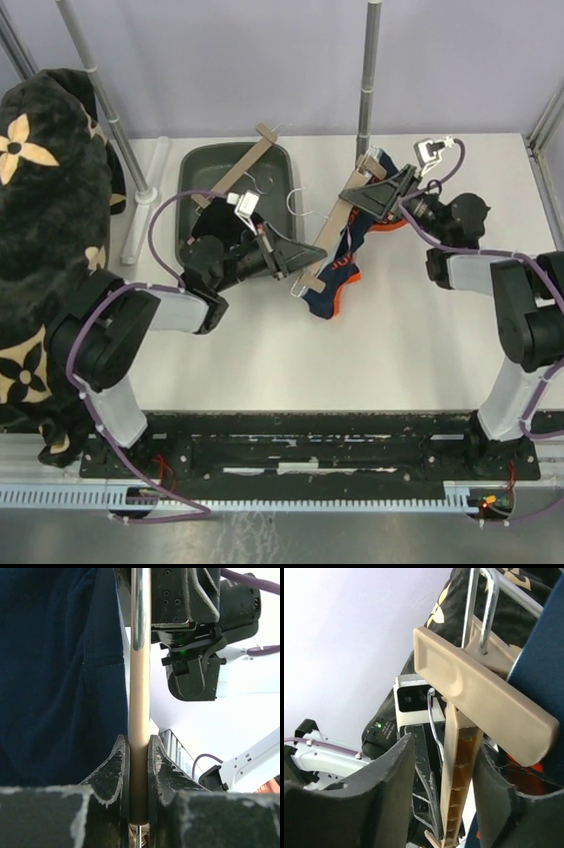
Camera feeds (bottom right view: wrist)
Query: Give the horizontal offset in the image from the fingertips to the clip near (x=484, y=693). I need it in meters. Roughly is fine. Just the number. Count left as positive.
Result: -0.02
